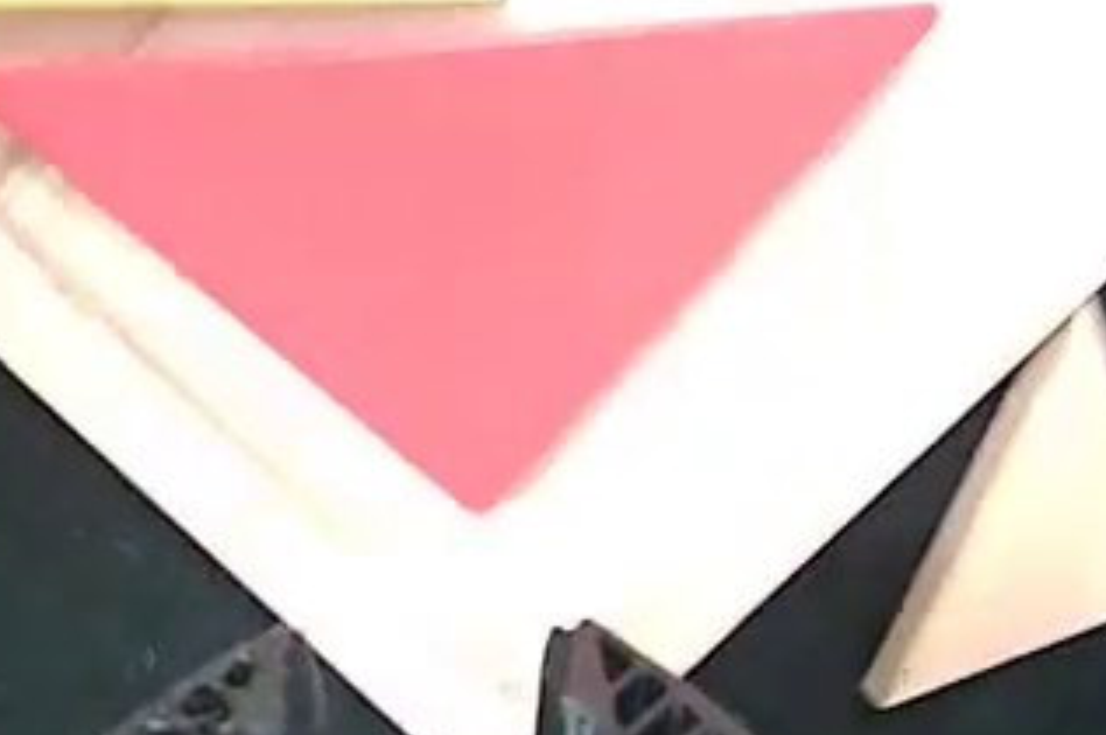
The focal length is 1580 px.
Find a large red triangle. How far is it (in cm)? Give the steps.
Pixel: (456, 222)
Edges: (448, 52), (476, 513)
Size in pixels = sqrt((476 - 448)**2 + (513 - 52)**2) = 462 px
Real size ~ 4.8 cm
Distance = focal length * real size / size in pixels = 1580 * 4.8 / 462 = 16.4 cm
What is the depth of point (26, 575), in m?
0.174
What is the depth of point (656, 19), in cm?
16.1
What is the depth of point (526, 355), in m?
0.168
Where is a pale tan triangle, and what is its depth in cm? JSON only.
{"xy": [1051, 537], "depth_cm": 17.7}
